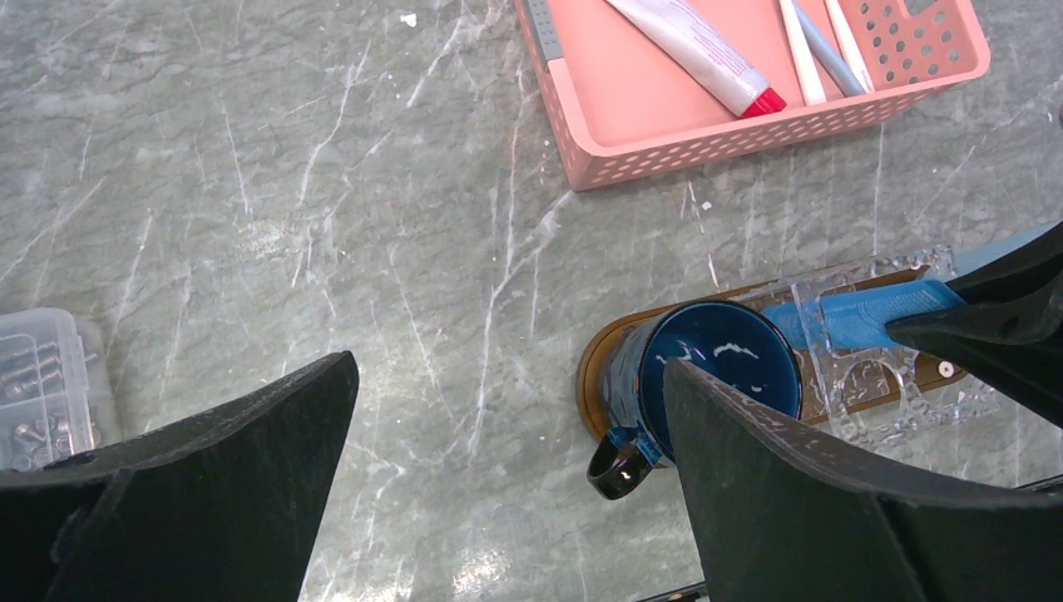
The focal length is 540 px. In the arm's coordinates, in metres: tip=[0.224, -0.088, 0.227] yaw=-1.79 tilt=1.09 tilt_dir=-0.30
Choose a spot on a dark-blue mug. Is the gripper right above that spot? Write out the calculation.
Dark-blue mug: at (710, 332)
Where the gripper would land: (472, 393)
Gap right in the image ≈ 0.128 m
Gap up in the image ≈ 0.032 m
Image right, in the arm's axes = (cos(yaw), sin(yaw)) = (cos(-1.79), sin(-1.79)) = (-0.217, -0.976)
Image up, in the arm's axes = (-sin(yaw), cos(yaw)) = (0.976, -0.217)
Move = gap right × image right + gap up × image up = 0.128 × (-0.217, -0.976) + 0.032 × (0.976, -0.217) = (0.003, -0.132) m
Target = tip + move = (0.224, -0.088) + (0.003, -0.132) = (0.227, -0.220) m
Length of the move = √(0.003² + (-0.132)²) = 0.132 m
Lined up (within 0.02 m)? 0.132 ≥ 0.02, so no
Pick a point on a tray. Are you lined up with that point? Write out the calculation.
Tray: at (639, 124)
Where the gripper would land: (472, 393)
Gap right in the image ≈ 0.119 m
Gap up in the image ≈ 0.200 m
Image right, in the arm's axes = (cos(yaw), sin(yaw)) = (cos(-1.79), sin(-1.79)) = (-0.217, -0.976)
Image up, in the arm's axes = (-sin(yaw), cos(yaw)) = (0.976, -0.217)
Move = gap right × image right + gap up × image up = 0.119 × (-0.217, -0.976) + 0.200 × (0.976, -0.217) = (0.169, -0.160) m
Target = tip + move = (0.224, -0.088) + (0.169, -0.160) = (0.393, -0.248) m
Length of the move = √(0.169² + (-0.160)²) = 0.233 m
Lined up (within 0.02 m)? 0.233 ≥ 0.02, so no
